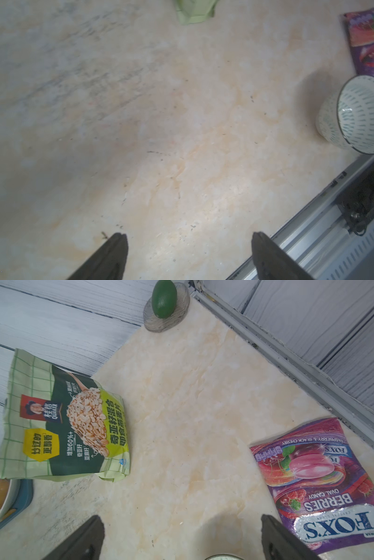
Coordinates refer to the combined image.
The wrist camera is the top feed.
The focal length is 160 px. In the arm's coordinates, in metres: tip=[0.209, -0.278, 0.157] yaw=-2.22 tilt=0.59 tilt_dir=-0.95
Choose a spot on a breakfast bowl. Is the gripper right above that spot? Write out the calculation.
Breakfast bowl: pixel (366, 115)
Where the gripper would land: (165, 192)
Gap right in the image ≈ 0.339 m
Gap up in the image ≈ 0.117 m
Image right, in the arm's axes = (cos(yaw), sin(yaw)) = (cos(-2.22), sin(-2.22)) = (-0.605, -0.797)
Image up, in the arm's axes = (-sin(yaw), cos(yaw)) = (0.797, -0.605)
Move = gap right × image right + gap up × image up = 0.339 × (-0.605, -0.797) + 0.117 × (0.797, -0.605) = (-0.112, -0.341) m
New position = tip + move = (0.209, -0.278) + (-0.112, -0.341) = (0.097, -0.619) m
Distance to move = √((-0.112)² + (-0.341)²) = 0.359 m
Lined up (within 0.02 m)? 0.359 ≥ 0.02, so no
